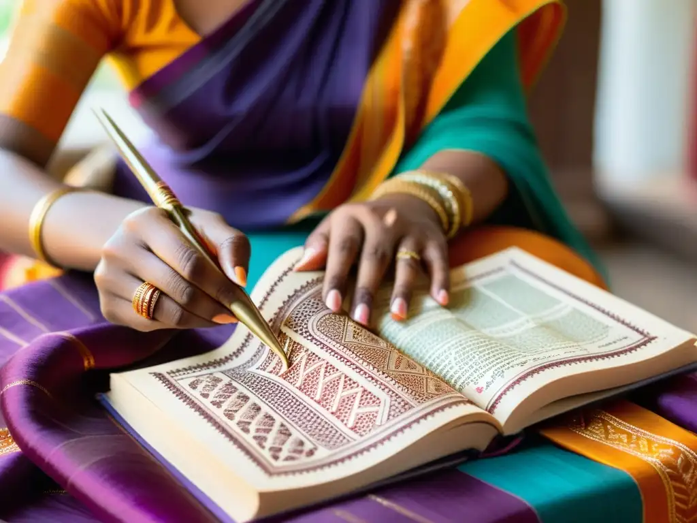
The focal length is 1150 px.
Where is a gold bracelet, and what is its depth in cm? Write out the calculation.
Location: (39, 221)
Edges: (36, 257), (56, 189)
Apparent span = √((56 - 36)² + (257 - 189)²) = 71 px
Physical span ≈ 4.4 cm
Distance from the camera = focal length × physical span / apparent span = 1150 × 4.4 / 71 = 71.3 cm
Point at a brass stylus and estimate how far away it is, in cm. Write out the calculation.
Location: (188, 230)
Edges: (98, 111), (286, 368)
Apparent span = √((286 - 98)² + (368 - 111)²) = 318 px
Physical span ≈ 18.1 cm
Distance from the camera = focal length × physical span / apparent span = 1150 × 18.1 / 318 = 65.5 cm
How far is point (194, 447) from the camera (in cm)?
54.8
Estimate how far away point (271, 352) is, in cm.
61.9
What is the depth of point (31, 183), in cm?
72.5
